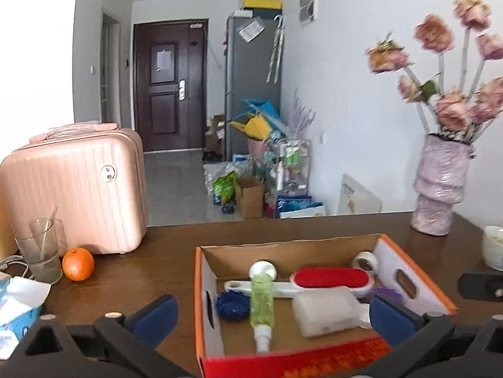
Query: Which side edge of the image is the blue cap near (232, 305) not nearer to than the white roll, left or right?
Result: right
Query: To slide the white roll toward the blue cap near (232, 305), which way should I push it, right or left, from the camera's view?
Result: left
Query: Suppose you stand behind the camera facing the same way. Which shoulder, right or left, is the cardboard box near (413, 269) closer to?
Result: right
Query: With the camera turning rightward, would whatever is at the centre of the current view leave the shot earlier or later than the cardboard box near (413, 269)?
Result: earlier
